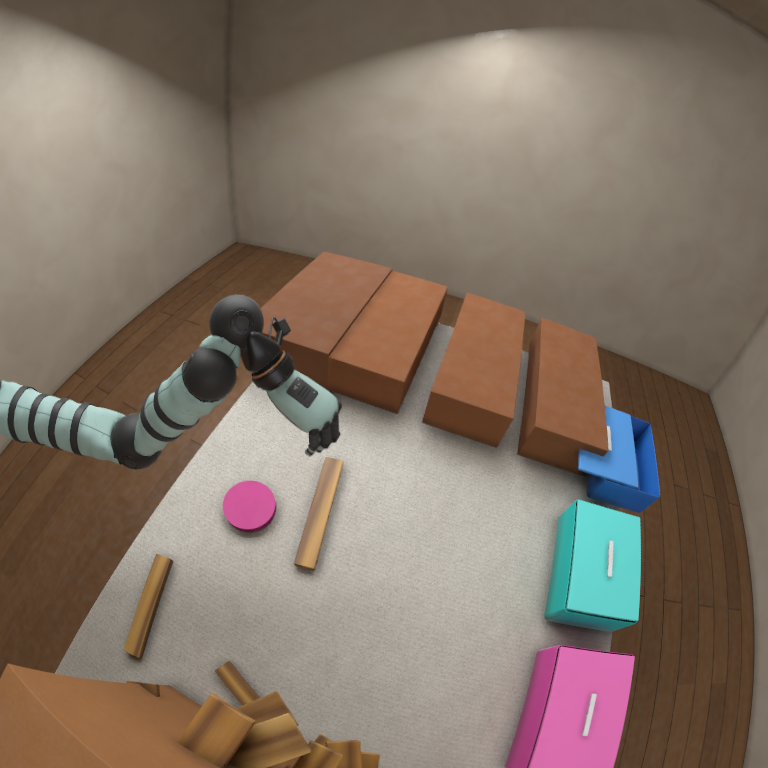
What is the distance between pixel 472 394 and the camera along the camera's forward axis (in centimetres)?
94.5

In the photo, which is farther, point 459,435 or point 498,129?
point 498,129

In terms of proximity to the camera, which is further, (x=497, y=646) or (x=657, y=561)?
(x=657, y=561)

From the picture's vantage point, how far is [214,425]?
1791mm

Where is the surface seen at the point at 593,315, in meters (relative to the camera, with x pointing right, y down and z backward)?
(1.563, -0.511, -2.499)

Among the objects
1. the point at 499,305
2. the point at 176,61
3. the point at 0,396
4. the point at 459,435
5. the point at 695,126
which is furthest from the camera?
the point at 176,61

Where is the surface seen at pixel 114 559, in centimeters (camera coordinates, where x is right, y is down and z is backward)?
(-116.7, 76.0, -122.5)

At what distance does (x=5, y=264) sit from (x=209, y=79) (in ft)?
6.291

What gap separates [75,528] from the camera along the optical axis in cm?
126.6

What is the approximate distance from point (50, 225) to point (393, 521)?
2.285m

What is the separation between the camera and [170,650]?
54.4 cm

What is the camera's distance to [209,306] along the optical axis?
246.4cm

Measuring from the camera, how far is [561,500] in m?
0.893

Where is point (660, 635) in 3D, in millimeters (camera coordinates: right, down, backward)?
(1312, 1193, -1171)

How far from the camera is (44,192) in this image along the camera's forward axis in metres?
1.256

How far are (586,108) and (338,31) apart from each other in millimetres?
1639

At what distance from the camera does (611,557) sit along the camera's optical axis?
672 millimetres

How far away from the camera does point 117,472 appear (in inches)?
59.53

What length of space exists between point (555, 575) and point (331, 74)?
288.8 centimetres

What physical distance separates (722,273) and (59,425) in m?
3.339

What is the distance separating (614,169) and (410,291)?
5.770 ft

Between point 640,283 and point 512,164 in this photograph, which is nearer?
point 512,164

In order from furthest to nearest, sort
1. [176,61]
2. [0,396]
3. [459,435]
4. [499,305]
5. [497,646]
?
[176,61] > [499,305] > [459,435] > [497,646] > [0,396]
